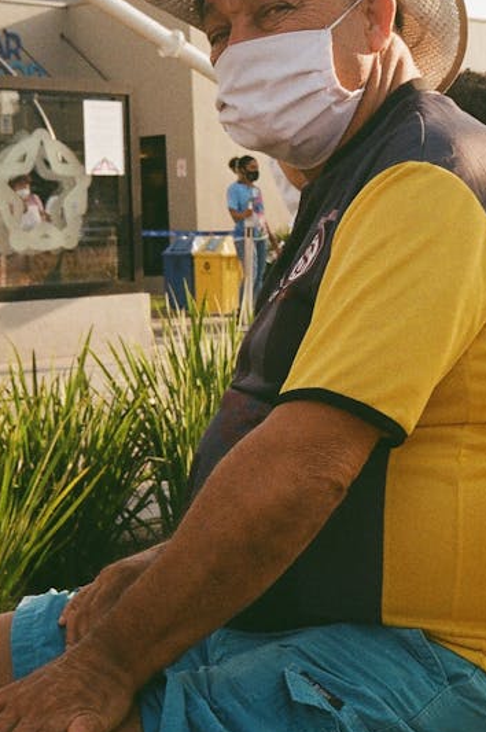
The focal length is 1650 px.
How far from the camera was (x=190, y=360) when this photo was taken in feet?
21.0

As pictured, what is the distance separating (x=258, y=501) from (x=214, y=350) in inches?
185

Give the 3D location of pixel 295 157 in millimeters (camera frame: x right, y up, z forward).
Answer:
(78, 310, 2437)

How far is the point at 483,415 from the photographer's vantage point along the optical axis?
1.97 metres

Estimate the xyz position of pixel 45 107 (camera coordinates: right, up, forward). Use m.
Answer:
(-1.50, 1.97, 12.56)

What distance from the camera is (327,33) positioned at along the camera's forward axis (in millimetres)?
2346

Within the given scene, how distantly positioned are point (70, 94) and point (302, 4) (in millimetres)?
10524

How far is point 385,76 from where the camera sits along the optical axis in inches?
94.0

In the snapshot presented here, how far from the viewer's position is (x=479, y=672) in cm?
198

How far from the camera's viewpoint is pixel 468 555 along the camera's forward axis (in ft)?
6.37

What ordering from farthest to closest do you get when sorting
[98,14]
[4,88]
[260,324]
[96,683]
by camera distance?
[98,14], [4,88], [260,324], [96,683]

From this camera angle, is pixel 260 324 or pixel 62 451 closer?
pixel 260 324

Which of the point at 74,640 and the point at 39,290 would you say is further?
the point at 39,290

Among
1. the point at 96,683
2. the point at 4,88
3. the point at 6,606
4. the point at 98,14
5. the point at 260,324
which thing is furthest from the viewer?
the point at 98,14

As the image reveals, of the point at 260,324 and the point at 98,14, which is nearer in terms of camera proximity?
the point at 260,324

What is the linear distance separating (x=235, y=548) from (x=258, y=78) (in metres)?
0.78

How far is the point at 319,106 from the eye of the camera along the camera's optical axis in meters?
2.33

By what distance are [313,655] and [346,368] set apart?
35 centimetres

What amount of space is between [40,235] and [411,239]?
11.0 meters

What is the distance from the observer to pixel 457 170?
6.47ft

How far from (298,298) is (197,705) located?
531 millimetres

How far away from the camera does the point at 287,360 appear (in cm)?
213

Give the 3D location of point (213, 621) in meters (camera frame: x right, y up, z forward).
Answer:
(-0.03, -0.29, 1.90)
